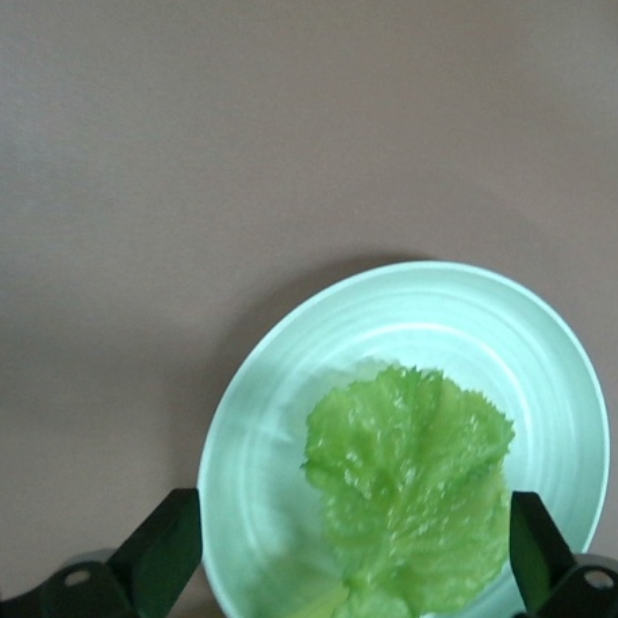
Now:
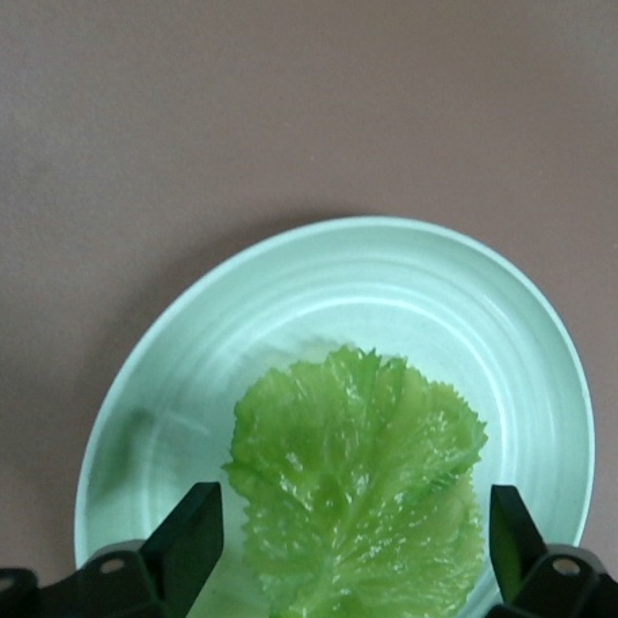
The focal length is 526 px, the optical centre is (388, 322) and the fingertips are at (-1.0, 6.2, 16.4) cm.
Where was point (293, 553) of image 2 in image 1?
[357, 532]
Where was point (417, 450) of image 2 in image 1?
[454, 447]
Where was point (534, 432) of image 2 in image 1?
[557, 427]
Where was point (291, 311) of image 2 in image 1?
[347, 338]
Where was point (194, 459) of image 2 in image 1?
[278, 460]
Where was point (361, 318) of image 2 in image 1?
[404, 340]
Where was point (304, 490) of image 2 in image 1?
[364, 482]
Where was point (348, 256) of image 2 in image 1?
[390, 292]
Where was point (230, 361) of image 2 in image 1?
[301, 381]
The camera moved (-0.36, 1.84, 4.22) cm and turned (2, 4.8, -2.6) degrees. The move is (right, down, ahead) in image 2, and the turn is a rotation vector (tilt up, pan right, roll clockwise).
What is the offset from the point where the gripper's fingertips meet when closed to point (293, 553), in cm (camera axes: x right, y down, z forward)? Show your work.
Match in image 1: (357, 532)
Lens distortion: small
With the camera's turn undone = (357, 532) rotated by (-2, -4.8, 2.6) degrees = (301, 553)
Parallax in x = 301 - 293 = 8 px, too small to triangulate
Estimated depth ~ 17.9 cm
Right of the camera = (x - centre x) * depth / focal length = (293 - 388) * 17.9 / 526 = -3.2 cm
Down from the camera = (y - centre y) * depth / focal length = (553 - 322) * 17.9 / 526 = 7.9 cm
Offset = (right, down, depth) - fingertips = (-3.2, 7.9, 17.9) - (-1.0, 6.2, 16.4) = (-2.2, 1.7, 1.5) cm
Between the fingers? maybe
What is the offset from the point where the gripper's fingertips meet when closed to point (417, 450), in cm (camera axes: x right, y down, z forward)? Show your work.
Match in image 1: (454, 447)
Lens distortion: small
With the camera's turn undone = (454, 447) rotated by (-2, -4.8, 2.6) degrees = (404, 468)
Parallax in y = 468 - 450 = 18 px
Pixels from centre = 468 - 322 = 146 px
Depth = (focal length * move down - pixels from centre * move ahead) / parallax = (526 * 1.84 - 146 * 4.22) / 18 = (967.84 - 616.12) / 18 = 351.72 / 18 = 19.5 cm
Right of the camera = (x - centre x) * depth / focal length = (417 - 388) * 19.5 / 526 = 1.1 cm
Down from the camera = (y - centre y) * depth / focal length = (450 - 322) * 19.5 / 526 = 4.7 cm
Offset = (right, down, depth) - fingertips = (1.1, 4.7, 19.5) - (-1.0, 6.2, 16.4) = (2.1, -1.5, 3.1) cm
Between the fingers? no
